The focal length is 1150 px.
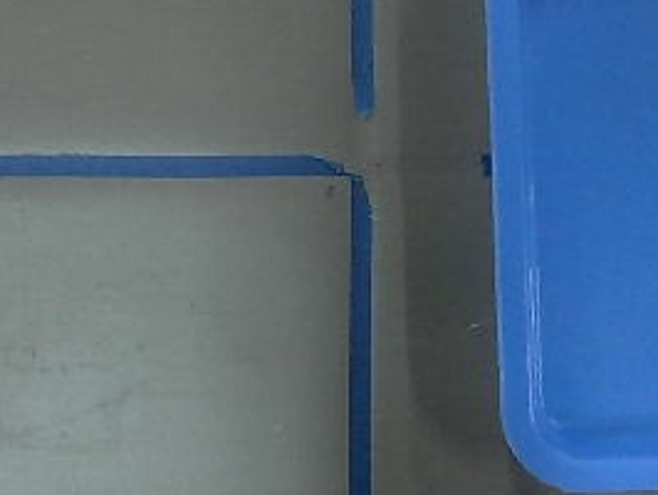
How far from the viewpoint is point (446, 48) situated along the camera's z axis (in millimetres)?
532

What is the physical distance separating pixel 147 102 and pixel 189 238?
0.066 m

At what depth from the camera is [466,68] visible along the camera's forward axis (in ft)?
1.748

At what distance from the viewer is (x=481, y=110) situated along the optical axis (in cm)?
53.4

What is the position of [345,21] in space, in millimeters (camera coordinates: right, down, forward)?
(7, -105, 529)

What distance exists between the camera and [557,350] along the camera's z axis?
0.539 m

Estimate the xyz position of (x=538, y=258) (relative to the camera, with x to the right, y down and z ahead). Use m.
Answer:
(0.097, 0.005, 0.537)

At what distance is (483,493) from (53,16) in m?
0.298

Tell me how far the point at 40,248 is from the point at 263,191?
10.6 centimetres

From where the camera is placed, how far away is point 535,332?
53.7cm

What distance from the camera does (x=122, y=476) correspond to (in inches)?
20.85

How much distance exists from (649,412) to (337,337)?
5.87 inches

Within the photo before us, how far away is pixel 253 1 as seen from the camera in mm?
526

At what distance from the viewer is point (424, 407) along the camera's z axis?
1.763 ft

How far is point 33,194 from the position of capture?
0.522 meters

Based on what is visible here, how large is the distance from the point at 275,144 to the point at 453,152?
0.083 metres

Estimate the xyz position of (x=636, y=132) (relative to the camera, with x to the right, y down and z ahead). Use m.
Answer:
(0.142, -0.053, 0.538)

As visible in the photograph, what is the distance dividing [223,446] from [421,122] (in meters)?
0.176
